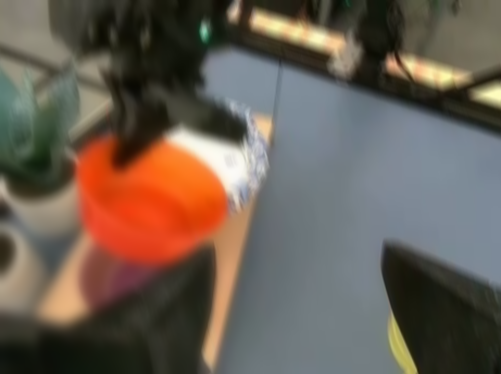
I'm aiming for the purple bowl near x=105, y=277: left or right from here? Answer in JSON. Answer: {"answer": "left"}
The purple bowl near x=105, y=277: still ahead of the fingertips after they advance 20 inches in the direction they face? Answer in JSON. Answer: {"answer": false}
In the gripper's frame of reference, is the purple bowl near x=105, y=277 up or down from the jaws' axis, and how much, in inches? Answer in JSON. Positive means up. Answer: {"up_in": -5.9}
